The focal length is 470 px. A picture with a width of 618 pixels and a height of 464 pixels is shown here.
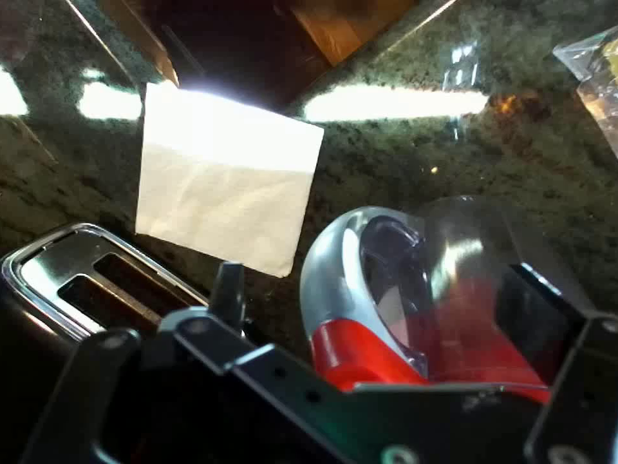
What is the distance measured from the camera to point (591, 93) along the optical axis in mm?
345

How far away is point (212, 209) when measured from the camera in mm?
444

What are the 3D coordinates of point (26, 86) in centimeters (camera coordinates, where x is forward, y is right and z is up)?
(43.0, -26.6, 13.8)

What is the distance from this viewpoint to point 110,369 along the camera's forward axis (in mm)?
96

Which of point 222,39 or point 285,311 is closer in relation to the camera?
point 222,39

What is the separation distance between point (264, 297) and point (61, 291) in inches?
7.47

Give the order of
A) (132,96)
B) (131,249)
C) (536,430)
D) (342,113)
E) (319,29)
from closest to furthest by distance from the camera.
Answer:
(536,430)
(319,29)
(342,113)
(132,96)
(131,249)

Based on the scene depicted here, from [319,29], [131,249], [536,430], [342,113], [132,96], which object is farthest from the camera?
[131,249]

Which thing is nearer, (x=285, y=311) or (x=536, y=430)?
(x=536, y=430)

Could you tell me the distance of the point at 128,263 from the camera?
0.446 metres

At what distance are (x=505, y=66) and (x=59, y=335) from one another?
38.5cm

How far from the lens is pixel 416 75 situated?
1.193 feet

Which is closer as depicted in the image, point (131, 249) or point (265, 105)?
point (265, 105)

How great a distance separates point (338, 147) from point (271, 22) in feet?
0.365

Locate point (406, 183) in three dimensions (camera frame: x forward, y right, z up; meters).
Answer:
(0.400, 0.081, 0.040)

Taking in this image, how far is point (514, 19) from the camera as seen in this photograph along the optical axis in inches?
13.27

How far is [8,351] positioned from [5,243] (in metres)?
0.213

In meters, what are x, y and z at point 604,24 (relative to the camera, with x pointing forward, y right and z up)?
(0.328, 0.196, 0.138)

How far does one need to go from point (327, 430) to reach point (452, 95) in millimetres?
336

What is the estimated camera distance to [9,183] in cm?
48.0

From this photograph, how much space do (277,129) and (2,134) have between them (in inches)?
11.27

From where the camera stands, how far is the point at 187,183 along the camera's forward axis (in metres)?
0.437

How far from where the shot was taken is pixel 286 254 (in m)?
0.450
